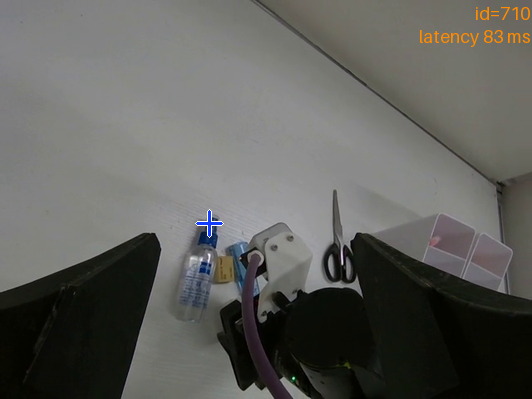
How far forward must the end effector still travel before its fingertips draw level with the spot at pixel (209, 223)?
0.156 metres.
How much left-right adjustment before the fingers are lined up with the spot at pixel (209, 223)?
Left by 0.068 metres.
